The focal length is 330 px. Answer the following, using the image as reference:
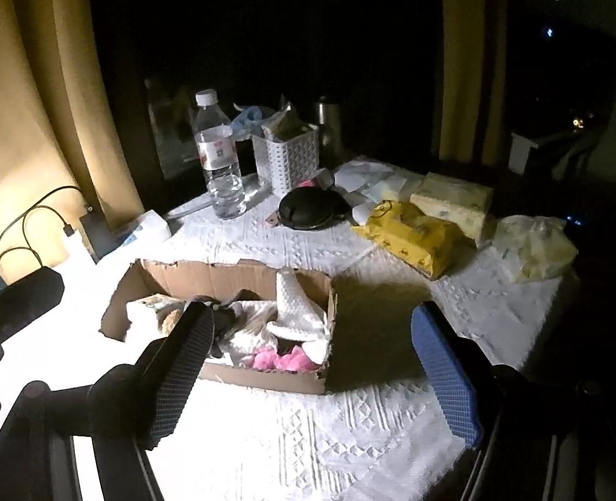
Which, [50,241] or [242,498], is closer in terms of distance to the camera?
[242,498]

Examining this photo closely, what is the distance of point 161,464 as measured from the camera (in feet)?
0.885

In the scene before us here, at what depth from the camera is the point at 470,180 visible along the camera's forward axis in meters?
0.894

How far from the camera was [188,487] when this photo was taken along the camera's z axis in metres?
0.254

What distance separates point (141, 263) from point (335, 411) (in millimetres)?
301

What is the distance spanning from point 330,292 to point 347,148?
1.326 feet

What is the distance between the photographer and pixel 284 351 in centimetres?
33.4

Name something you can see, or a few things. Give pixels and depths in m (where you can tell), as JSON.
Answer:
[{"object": "water bottle", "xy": [220, 154]}, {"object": "shallow cardboard box", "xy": [203, 276], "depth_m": 0.408}, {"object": "white cloth", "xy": [298, 314], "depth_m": 0.377}, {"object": "yellow pack", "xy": [407, 236], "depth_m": 0.445}, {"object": "black round case", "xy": [309, 208], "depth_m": 0.525}, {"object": "white basket", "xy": [290, 160], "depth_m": 0.574}]

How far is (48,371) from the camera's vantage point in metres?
0.333

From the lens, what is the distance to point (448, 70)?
0.689 meters

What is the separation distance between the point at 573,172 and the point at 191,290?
1.868m

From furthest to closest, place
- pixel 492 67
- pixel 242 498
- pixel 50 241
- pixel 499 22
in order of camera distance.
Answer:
1. pixel 492 67
2. pixel 499 22
3. pixel 50 241
4. pixel 242 498

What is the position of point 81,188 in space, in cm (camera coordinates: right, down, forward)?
(-36.3, -8.9, 44.1)

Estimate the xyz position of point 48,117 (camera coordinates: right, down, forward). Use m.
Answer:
(-0.365, -0.172, 0.336)

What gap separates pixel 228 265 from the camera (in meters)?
0.394

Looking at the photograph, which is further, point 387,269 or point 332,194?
point 332,194

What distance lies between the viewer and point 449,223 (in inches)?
18.15

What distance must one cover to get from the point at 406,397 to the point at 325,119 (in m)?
0.509
